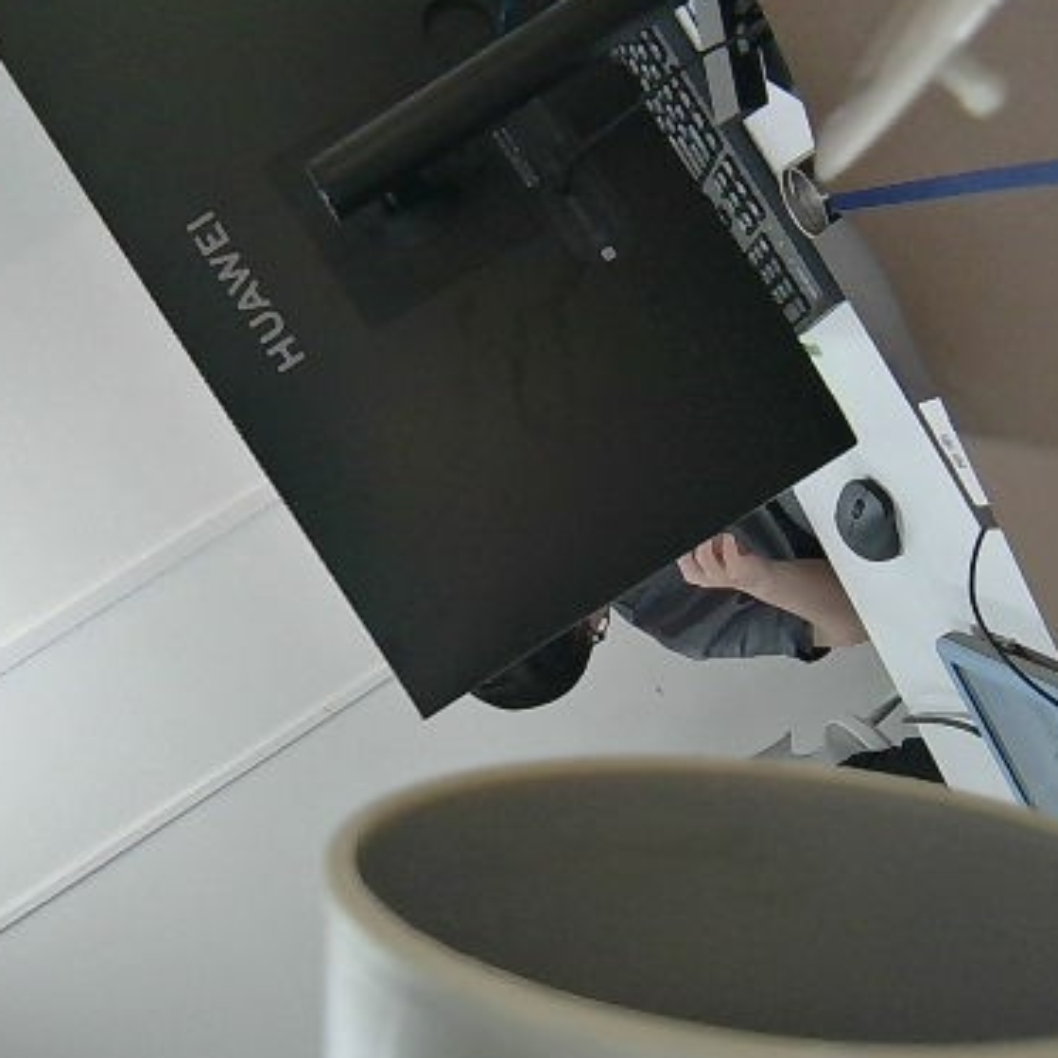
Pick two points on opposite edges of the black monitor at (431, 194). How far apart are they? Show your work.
Real span ≈ 31.7 cm
Edge pixels: (189, 350), (624, 71)
Span in pixels = √((624 − 189)² + (350 − 71)²) = 517 px
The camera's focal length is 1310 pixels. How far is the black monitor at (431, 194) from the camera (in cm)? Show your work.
Distance from the camera = focal length × real span / span in pixels = 1310 × 31.7 / 517 = 80.3 cm
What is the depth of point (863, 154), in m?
0.660
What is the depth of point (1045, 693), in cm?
108.1
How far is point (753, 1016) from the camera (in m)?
0.162
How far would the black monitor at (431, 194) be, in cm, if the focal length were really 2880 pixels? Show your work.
Distance from the camera = focal length × real span / span in pixels = 2880 × 31.7 / 517 = 176.6 cm
